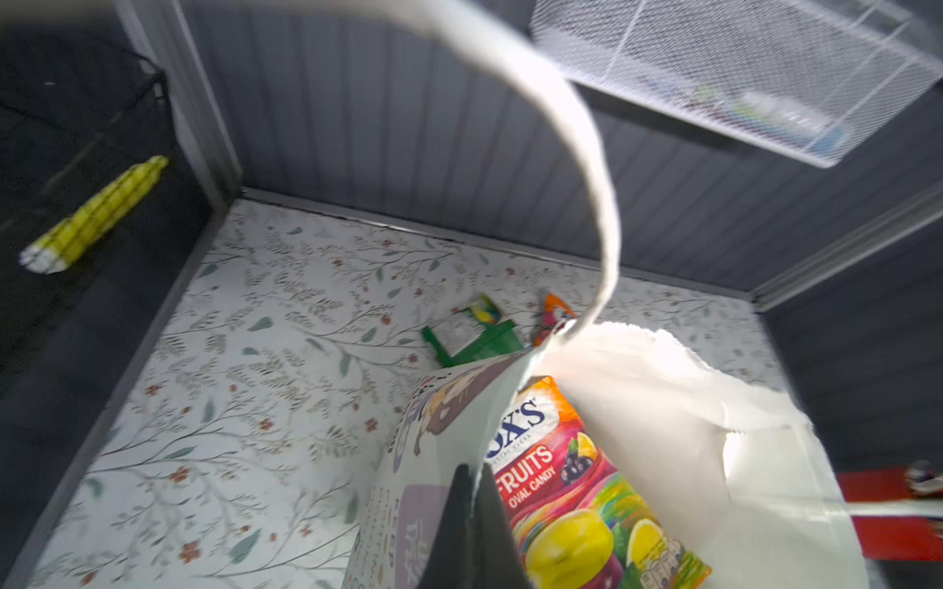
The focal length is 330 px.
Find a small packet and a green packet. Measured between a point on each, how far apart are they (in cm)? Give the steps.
Small packet: at (591, 541), depth ≈ 18.7 cm
Green packet: at (469, 338), depth ≈ 51.8 cm
Gap across the image ≈ 9.7 cm
Depth gap = 51.8 - 18.7 = 33.1 cm
Straight-line distance = √(gap across the image² + depth gap²) = √(9.7² + 33.1²) = 34.5 cm
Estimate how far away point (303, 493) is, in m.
0.39
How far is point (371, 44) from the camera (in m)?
0.42
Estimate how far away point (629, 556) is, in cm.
18.7
